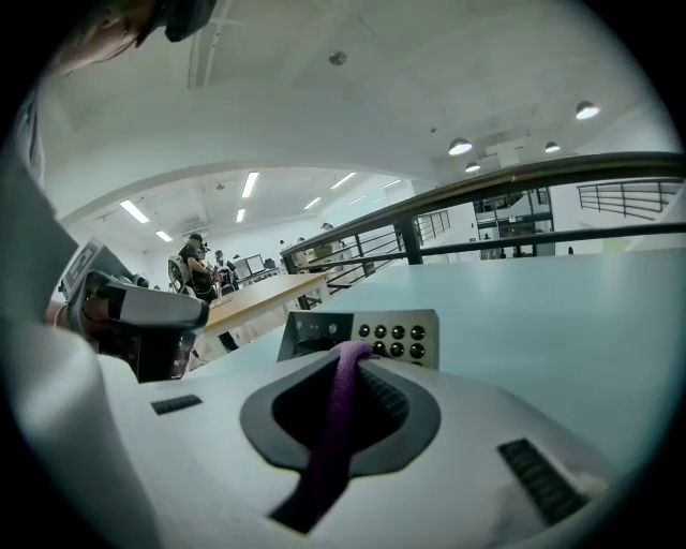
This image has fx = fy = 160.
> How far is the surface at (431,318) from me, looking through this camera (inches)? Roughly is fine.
4
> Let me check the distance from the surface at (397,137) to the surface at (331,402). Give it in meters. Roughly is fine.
4.32
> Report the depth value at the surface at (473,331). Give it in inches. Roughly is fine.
7
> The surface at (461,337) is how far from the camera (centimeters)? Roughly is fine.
19
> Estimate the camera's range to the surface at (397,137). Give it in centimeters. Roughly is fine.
292
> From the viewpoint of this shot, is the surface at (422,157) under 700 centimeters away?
yes
